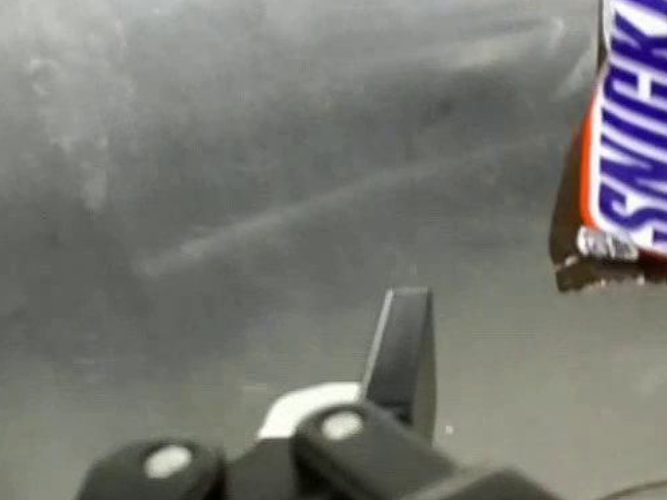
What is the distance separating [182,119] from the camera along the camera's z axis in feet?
0.726

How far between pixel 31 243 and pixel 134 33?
0.054m

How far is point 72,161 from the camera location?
22.9cm

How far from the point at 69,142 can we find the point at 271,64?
1.94 inches

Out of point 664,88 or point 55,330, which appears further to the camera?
point 55,330

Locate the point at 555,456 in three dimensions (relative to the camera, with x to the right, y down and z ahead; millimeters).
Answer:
(53, 49, 231)

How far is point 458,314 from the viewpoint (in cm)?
22.3

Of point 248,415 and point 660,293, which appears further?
point 248,415

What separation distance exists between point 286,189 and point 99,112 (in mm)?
43

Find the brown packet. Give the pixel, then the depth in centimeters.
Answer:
[644,58], 17.9 centimeters

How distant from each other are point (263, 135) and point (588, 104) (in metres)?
0.070

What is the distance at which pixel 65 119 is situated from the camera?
22.6cm

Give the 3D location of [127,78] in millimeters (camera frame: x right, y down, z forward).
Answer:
(-43, -37, 221)

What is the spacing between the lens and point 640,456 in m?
0.226

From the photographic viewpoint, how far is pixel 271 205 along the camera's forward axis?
0.224m

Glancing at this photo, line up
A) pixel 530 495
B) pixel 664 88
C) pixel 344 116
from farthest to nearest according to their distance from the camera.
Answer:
pixel 344 116
pixel 664 88
pixel 530 495

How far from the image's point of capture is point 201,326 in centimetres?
23.9

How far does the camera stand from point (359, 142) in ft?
0.701
